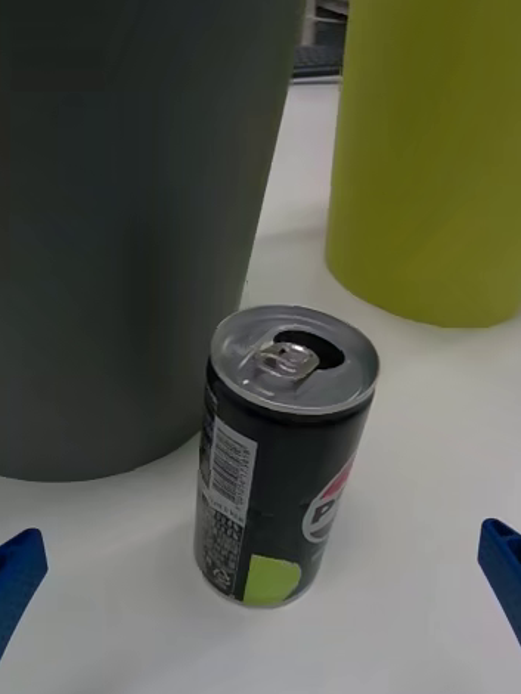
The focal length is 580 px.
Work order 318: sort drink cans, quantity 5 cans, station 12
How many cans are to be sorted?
5 cans

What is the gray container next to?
The gray container is next to the small black drink can.

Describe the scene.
A small, opened black drink can stands on a white surface between two blue gripper fingertips. Behind it are a large dark gray container on the left and a yellow-green one on the right. Part of a dark object is visible in the background between them.

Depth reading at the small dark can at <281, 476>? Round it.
0.17 m

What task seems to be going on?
The gripper seems to be about to pick up the object standing between its fingers, perhaps to put it in a bin.

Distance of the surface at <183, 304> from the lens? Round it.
0.22 m

